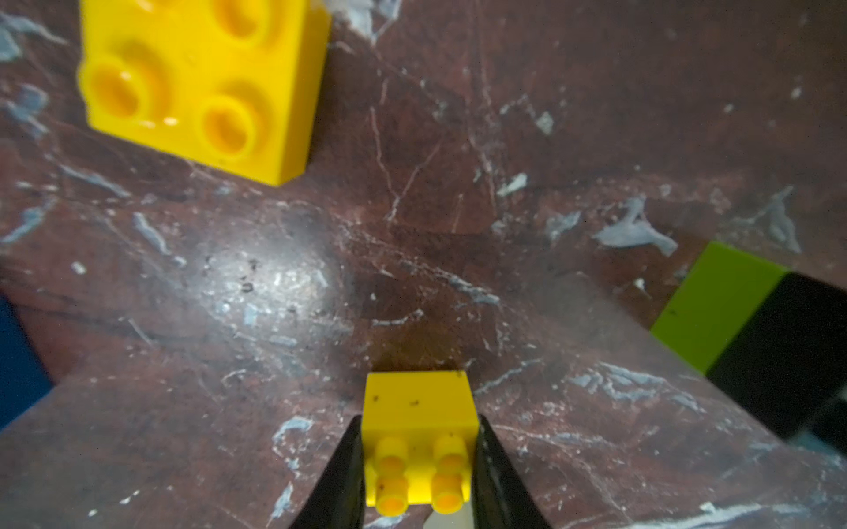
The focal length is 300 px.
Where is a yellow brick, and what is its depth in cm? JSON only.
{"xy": [419, 417], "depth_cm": 8.2}
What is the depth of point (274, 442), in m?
0.107
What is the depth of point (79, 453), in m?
0.103
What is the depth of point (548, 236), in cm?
8.4
